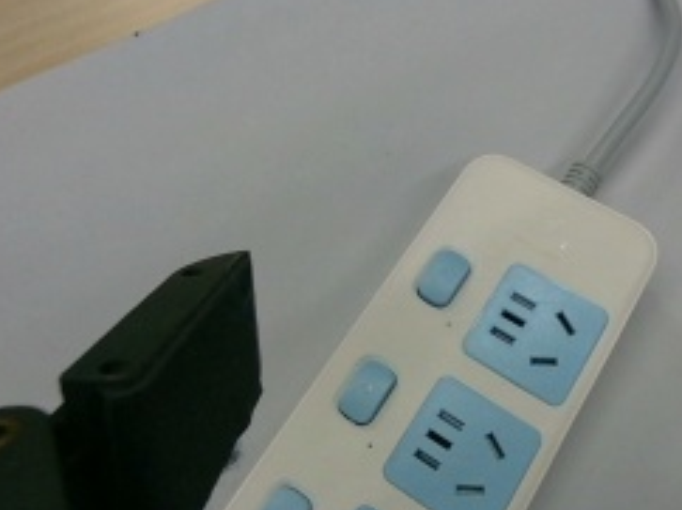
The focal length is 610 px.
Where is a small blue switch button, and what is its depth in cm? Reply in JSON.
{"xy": [449, 266], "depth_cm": 19.3}
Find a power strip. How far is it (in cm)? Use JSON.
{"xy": [387, 494], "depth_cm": 16.8}
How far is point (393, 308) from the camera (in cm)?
19.0
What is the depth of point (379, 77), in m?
0.265
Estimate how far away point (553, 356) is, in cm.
18.1
